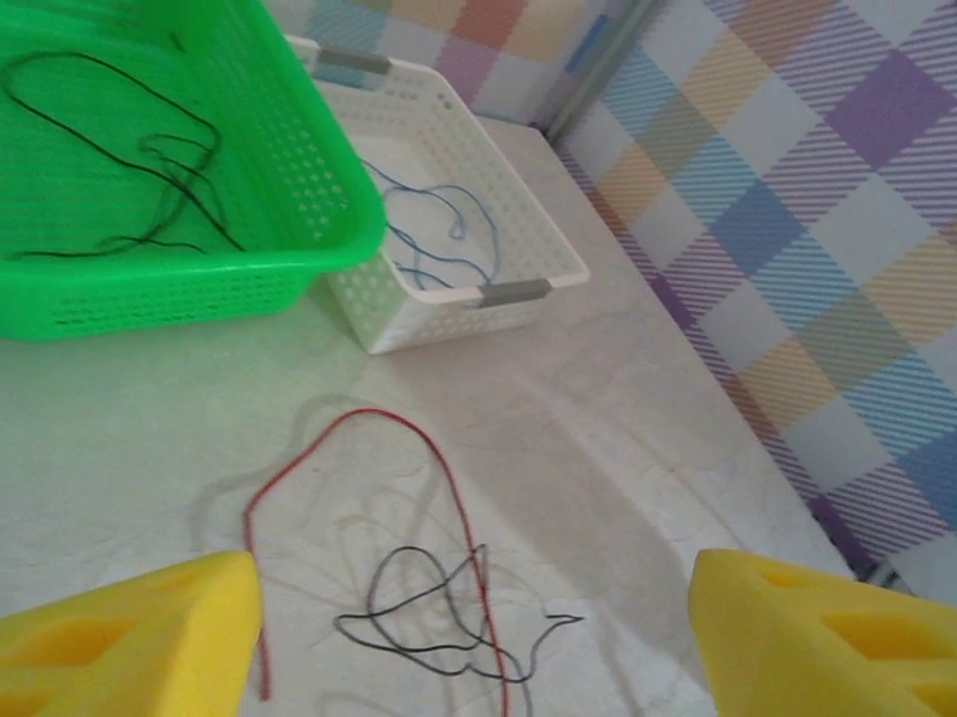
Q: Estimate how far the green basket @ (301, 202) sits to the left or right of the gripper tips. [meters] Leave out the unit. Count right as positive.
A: -0.125
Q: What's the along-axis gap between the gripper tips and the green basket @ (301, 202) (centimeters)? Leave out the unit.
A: 37.5
